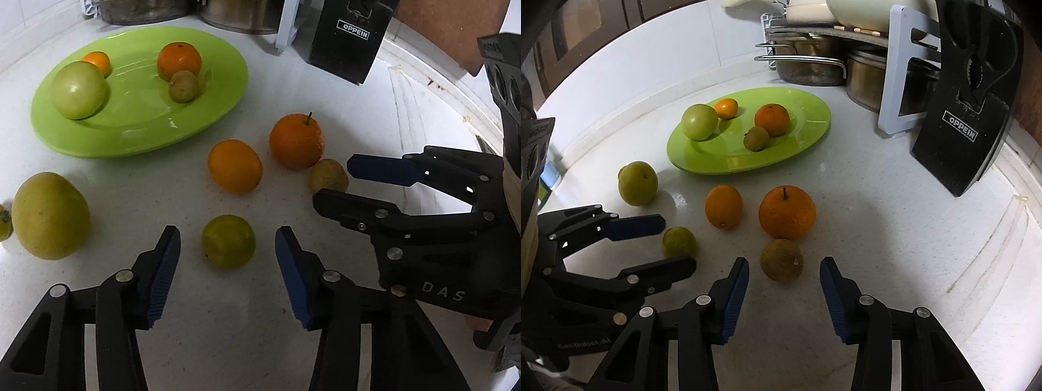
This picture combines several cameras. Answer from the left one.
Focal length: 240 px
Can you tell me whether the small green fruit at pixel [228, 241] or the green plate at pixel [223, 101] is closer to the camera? the small green fruit
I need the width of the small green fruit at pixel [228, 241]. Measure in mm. 28 millimetres
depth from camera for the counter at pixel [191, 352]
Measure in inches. 3.9 inches
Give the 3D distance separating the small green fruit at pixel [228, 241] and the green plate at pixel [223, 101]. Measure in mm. 116 millimetres
